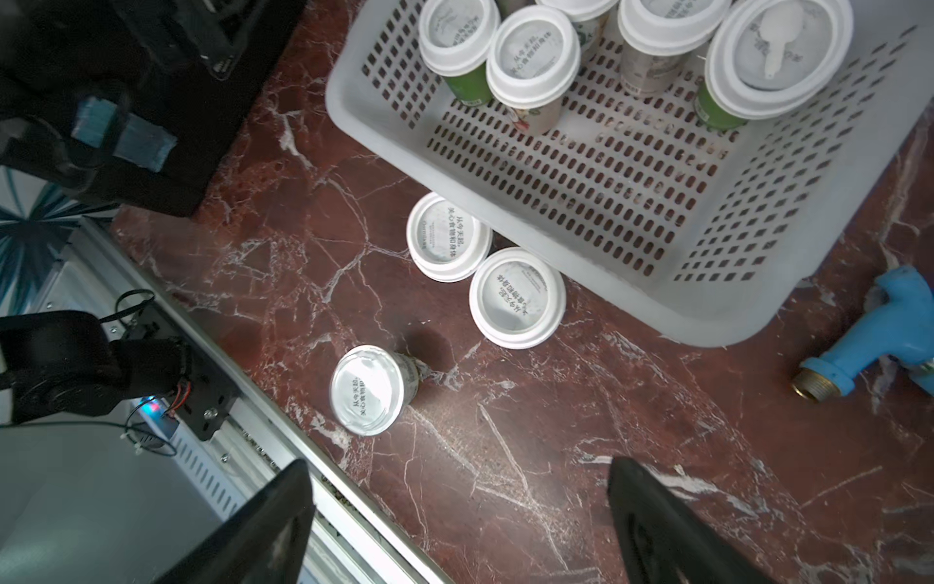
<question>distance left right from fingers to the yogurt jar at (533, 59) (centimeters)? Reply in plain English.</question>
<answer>The horizontal offset in the image from the tool tip to the yogurt jar at (533, 59) is 5.6 cm right.</answer>
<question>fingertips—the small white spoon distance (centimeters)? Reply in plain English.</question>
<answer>The Euclidean distance from the gripper fingertips to the small white spoon is 31.7 cm.</answer>
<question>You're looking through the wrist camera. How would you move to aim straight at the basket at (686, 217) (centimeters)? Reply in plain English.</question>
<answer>Along its own axes, the gripper should go toward the basket by 19.3 cm right and 1.2 cm up.</answer>
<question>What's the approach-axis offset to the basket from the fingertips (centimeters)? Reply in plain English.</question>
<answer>Ignoring sideways offset, the basket is ahead of the fingertips along the tool axis by 21.6 cm.</answer>
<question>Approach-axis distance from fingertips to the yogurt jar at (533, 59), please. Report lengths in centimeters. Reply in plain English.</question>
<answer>Moving straight along its axis, the tool tip reaches the level of the yogurt jar at (533, 59) after 24.6 cm.</answer>
